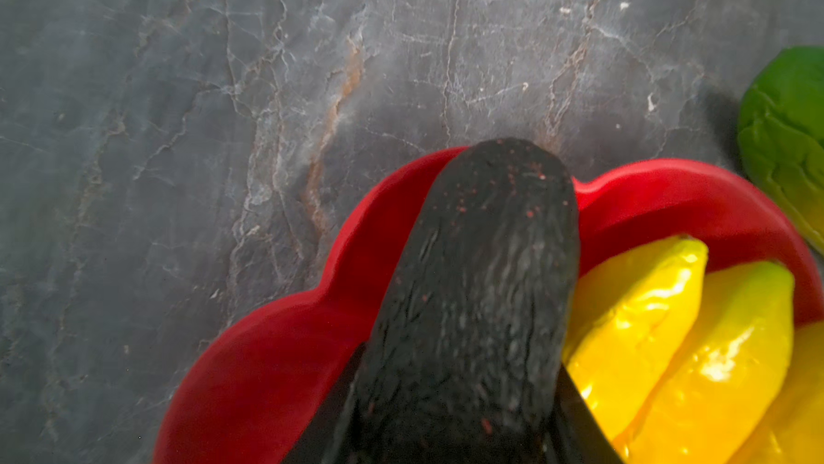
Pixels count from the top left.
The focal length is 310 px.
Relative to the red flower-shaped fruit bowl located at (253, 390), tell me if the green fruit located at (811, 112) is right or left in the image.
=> right
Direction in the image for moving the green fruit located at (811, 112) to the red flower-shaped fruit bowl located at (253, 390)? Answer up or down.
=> down
